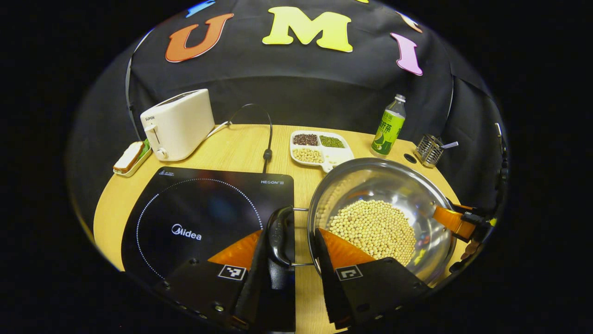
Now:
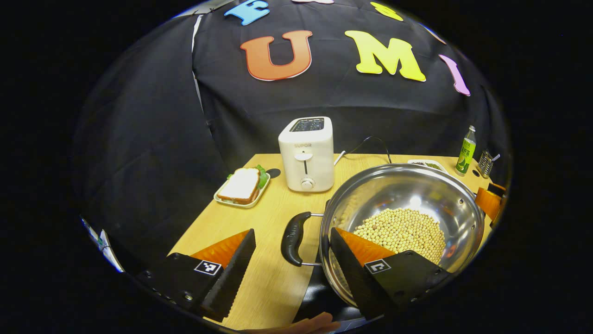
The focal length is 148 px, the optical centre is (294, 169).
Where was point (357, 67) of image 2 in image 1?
[264, 39]
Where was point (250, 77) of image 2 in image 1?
[165, 61]
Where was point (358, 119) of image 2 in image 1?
[252, 90]
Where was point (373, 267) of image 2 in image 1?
on the gripper
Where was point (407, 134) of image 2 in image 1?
[315, 106]
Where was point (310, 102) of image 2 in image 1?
[206, 77]
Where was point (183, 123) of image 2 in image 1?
[115, 108]
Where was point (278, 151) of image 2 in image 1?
hidden
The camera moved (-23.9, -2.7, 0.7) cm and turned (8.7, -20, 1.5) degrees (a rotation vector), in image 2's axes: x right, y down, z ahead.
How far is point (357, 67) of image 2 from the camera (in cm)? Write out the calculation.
In image 1: (264, 39)
Lens distortion: too large to triangulate
Depth by eye ≈ 39.9 cm
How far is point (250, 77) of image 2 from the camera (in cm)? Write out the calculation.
In image 1: (165, 61)
Lens distortion: too large to triangulate
Depth by eye ≈ 46.5 cm
